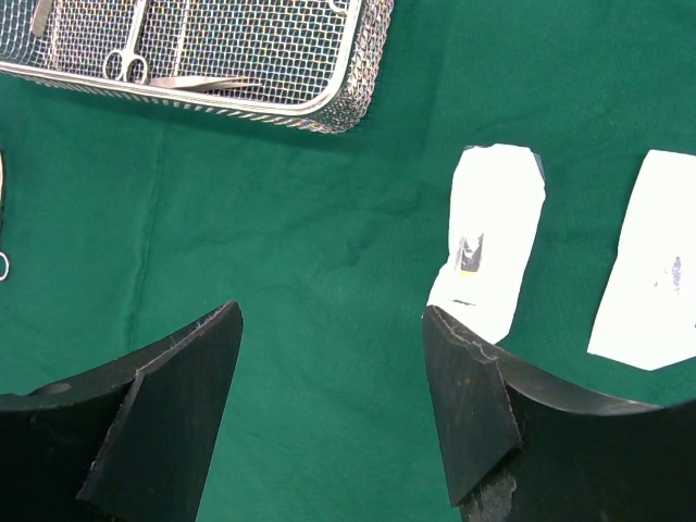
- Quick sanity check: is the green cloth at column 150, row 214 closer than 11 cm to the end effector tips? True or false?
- False.
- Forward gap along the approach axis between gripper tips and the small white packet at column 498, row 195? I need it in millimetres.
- Roughly 107 mm.
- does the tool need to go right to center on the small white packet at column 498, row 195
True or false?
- True.
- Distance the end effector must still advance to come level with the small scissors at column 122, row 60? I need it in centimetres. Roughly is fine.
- 28 cm along the approach axis.
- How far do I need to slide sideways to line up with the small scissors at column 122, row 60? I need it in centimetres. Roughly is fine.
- 19 cm to the left.
